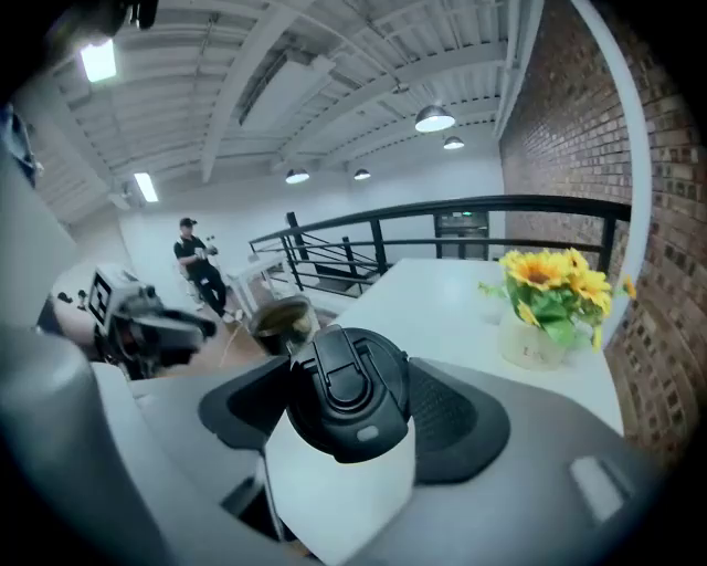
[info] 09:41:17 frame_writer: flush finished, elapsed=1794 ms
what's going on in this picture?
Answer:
a gripper is holding a white container with a black lid near a white table with a potted plant, while someone in dark clothes sits in the background of a big white room.
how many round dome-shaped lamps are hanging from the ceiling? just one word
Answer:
four
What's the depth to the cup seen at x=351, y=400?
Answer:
0.08 m
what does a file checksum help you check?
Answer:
it helps you check that a file hasn't been changed or corrupted.
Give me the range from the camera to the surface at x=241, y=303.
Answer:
2.00 m
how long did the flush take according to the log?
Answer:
it took 1794 ms
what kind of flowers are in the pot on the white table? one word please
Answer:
sunflowers
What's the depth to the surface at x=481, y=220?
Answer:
4.06 m
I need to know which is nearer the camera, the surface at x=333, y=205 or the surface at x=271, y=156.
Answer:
The surface at x=271, y=156
